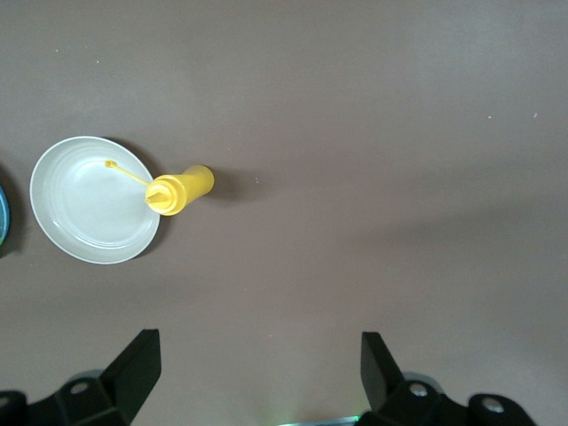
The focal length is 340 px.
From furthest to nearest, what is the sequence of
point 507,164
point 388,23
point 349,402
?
point 349,402
point 507,164
point 388,23

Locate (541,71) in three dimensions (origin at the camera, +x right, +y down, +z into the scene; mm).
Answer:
(358, -200, 476)

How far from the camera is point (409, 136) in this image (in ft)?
1.649

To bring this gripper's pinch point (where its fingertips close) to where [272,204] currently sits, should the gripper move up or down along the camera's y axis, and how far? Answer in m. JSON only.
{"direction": "up", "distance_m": 0.075}

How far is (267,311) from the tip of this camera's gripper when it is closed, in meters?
0.435

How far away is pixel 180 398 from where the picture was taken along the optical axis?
639 millimetres

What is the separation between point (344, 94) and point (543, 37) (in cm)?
27.8

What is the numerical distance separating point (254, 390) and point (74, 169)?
19.22 inches

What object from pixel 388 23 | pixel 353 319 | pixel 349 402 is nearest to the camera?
pixel 388 23

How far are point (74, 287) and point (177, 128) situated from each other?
332 mm

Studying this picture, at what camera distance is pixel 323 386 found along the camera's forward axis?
0.622 meters

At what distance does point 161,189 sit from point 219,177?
0.143 metres

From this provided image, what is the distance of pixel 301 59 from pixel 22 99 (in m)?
0.415

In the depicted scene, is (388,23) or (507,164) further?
(507,164)

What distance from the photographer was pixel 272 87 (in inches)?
19.28

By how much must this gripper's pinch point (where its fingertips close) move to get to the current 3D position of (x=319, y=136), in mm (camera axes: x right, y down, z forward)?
(60, -175, 341)

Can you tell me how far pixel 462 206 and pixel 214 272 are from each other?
40.9cm

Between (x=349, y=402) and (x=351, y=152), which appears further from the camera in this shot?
(x=349, y=402)

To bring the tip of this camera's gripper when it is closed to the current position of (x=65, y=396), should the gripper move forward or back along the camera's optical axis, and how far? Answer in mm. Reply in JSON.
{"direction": "back", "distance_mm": 63}

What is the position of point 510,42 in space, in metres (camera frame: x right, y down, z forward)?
(0.309, -0.237, 0.468)

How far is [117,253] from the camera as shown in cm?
54.7

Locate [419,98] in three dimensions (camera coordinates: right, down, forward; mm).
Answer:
(191, -167, 489)

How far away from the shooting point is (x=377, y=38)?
47.1cm

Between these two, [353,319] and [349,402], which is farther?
[349,402]

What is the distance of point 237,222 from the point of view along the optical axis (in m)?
0.544

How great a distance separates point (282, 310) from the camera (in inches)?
22.97

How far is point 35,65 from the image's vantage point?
1.610 ft
